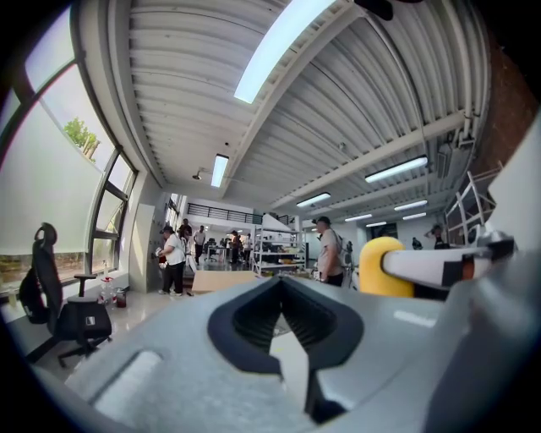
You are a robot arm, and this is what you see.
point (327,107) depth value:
1.2 m.
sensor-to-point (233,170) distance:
2.2 m.
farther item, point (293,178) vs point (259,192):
Point (259,192).
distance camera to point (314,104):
1.1 m.
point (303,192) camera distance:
3.1 m.
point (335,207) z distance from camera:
4.0 m.
